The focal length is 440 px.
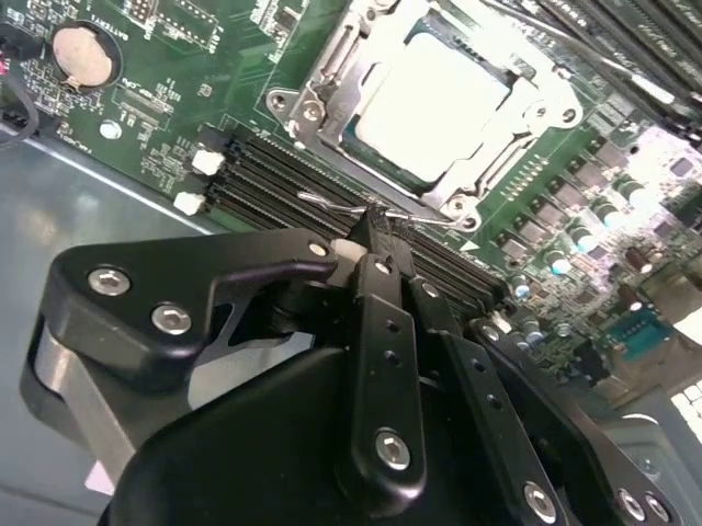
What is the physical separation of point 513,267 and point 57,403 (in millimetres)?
182

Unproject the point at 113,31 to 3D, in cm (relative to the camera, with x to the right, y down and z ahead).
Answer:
(-8.3, -8.1, 15.2)

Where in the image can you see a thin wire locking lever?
[330, 204]

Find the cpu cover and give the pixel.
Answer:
(330, 77)

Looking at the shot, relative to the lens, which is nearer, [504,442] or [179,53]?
[504,442]

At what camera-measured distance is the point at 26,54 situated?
15.0cm

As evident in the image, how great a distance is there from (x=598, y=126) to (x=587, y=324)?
10.5 centimetres

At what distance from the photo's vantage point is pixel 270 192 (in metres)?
0.184

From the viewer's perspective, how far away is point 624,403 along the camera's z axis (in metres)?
0.210

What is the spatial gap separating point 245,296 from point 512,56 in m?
0.125

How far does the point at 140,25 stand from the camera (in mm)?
151

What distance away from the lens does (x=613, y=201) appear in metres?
0.181

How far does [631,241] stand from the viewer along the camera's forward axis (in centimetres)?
19.2

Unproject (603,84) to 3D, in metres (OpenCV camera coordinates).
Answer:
(0.092, -0.064, 0.156)

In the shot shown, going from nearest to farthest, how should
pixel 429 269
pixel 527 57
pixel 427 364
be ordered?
1. pixel 427 364
2. pixel 527 57
3. pixel 429 269

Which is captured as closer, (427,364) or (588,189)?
(427,364)

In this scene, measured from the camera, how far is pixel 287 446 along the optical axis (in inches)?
2.49

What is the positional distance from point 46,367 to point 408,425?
6.1 centimetres

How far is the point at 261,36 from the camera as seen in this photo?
0.497ft
